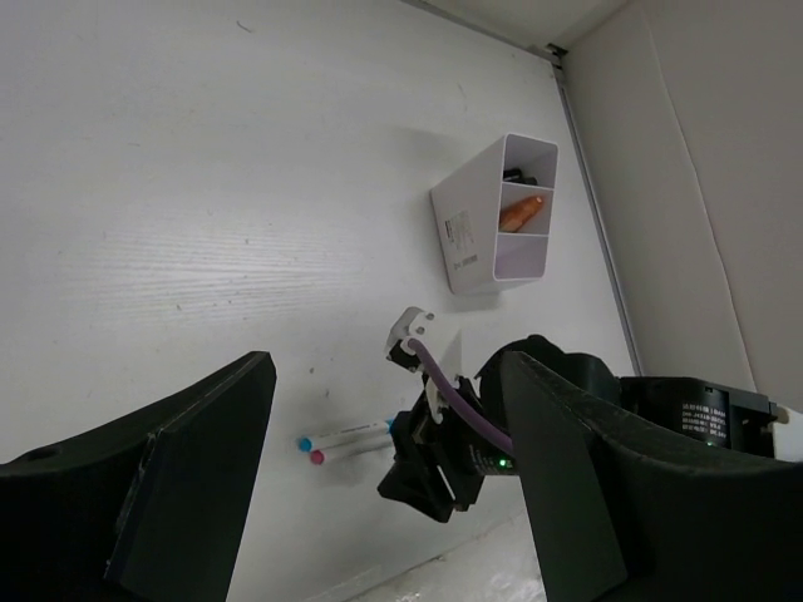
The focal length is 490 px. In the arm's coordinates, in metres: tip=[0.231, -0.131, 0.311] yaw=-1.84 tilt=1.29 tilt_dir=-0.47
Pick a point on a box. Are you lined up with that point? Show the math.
Box: pixel (467, 238)
Spot straight below the gripper: (177, 432)
Error right in the image ≈ 0.271 m
Error up in the image ≈ 0.226 m
Image right, in the arm's axes = (cos(yaw), sin(yaw)) = (cos(-1.84), sin(-1.84)) = (-0.266, -0.964)
Image up, in the arm's axes = (-sin(yaw), cos(yaw)) = (0.964, -0.266)
Move = error right · image right + error up · image up = 0.271 · (-0.266, -0.964) + 0.226 · (0.964, -0.266) = (0.146, -0.321) m
New position = tip + move = (0.231, -0.131) + (0.146, -0.321) = (0.377, -0.452) m
Distance to move = √(0.146² + (-0.321)²) = 0.353 m
Lined up (within 0.02 m)? 0.353 ≥ 0.02, so no
